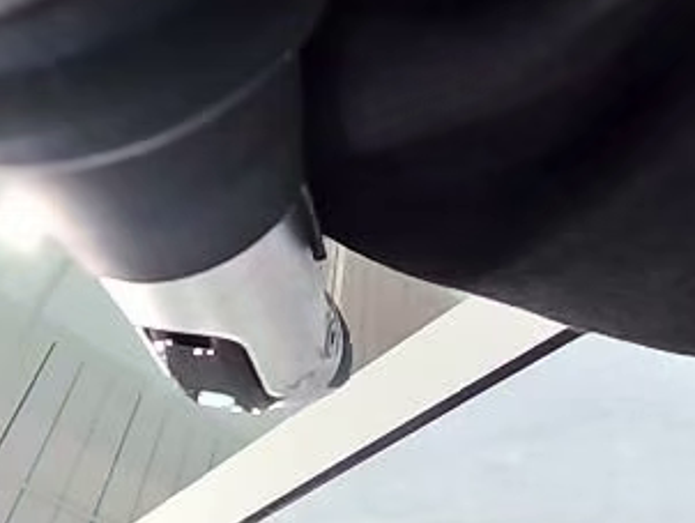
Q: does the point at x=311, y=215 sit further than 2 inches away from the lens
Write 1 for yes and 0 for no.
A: 1
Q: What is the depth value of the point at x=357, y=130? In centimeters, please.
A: ~7.3 centimeters.
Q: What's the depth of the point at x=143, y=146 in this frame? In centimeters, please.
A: ~5.1 centimeters.
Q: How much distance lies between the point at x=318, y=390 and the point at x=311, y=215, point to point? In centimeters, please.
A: ~2.9 centimeters.
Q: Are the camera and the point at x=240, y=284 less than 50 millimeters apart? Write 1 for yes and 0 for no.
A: 0
